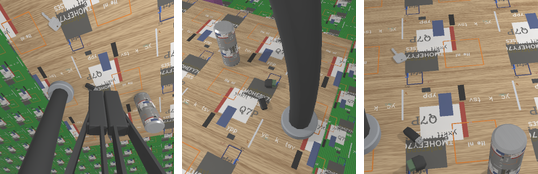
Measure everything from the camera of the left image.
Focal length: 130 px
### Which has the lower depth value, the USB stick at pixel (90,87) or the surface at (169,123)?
The USB stick at pixel (90,87).

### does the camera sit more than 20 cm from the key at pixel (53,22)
Yes.

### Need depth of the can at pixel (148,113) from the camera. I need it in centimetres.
~36.4 cm.

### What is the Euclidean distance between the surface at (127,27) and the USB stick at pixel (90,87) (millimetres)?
~208 mm.

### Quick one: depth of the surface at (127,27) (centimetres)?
~33.3 cm.

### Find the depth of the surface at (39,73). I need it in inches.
~16.7 in.

